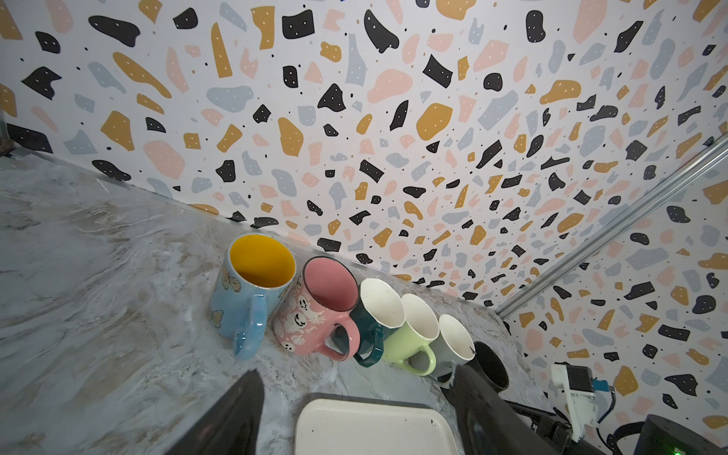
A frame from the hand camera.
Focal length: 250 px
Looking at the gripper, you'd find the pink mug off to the left in this shot.
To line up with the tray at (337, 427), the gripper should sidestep left.
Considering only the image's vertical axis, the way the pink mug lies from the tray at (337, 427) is up.
